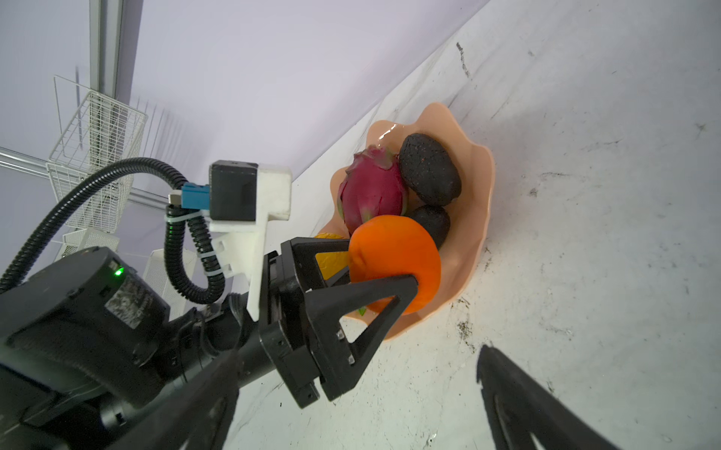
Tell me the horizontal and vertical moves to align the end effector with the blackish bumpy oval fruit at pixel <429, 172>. Right by 0.073 m; up by 0.014 m.
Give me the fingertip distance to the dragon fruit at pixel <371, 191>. 0.213 m.
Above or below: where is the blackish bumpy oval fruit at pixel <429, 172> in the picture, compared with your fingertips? Above.
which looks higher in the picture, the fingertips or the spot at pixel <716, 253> The spot at pixel <716, 253>.
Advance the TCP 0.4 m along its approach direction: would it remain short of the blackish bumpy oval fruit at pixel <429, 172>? Nope.
